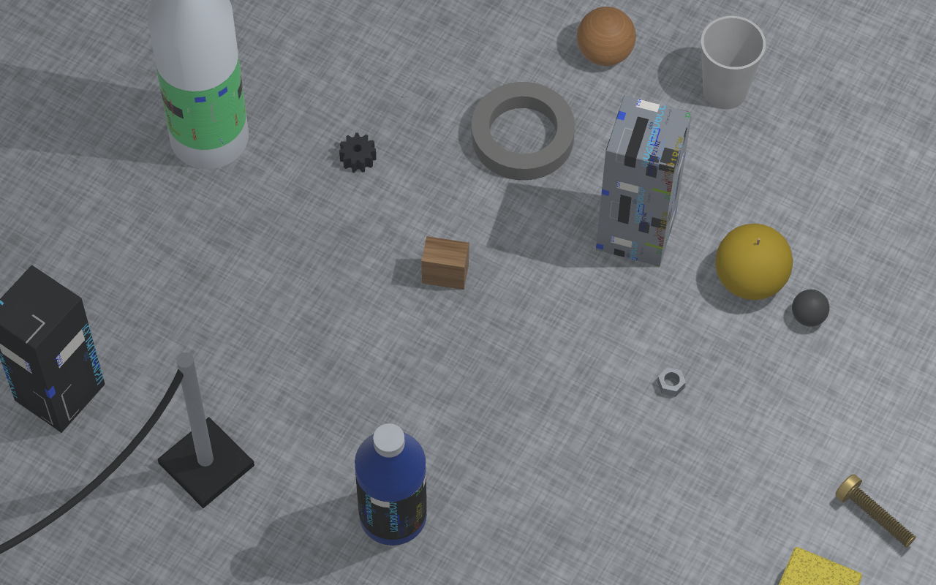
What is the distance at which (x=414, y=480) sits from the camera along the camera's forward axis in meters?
2.411

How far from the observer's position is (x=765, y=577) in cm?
250.3

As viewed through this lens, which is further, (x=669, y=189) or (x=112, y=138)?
(x=112, y=138)

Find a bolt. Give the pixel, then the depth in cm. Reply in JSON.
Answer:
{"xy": [873, 509], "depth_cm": 251.9}

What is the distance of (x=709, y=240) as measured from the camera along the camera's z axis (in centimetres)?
269.5

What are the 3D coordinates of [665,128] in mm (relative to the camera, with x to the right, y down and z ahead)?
(202, -168, 2524)

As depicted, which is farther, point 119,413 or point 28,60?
point 28,60

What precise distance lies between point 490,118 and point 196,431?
523mm

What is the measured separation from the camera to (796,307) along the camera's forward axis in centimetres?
262.1

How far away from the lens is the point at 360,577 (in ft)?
8.205

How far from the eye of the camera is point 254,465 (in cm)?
255.7

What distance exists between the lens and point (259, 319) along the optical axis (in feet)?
8.675

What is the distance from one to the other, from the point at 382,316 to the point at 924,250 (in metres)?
0.594

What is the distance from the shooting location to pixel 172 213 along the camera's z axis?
8.882ft

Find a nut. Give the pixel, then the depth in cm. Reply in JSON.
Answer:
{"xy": [673, 375], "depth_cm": 260.6}

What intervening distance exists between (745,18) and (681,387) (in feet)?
1.407

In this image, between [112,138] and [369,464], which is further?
[112,138]

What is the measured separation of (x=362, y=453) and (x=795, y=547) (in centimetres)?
46.1

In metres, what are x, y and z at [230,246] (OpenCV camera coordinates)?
(-0.258, -0.051, 2.688)
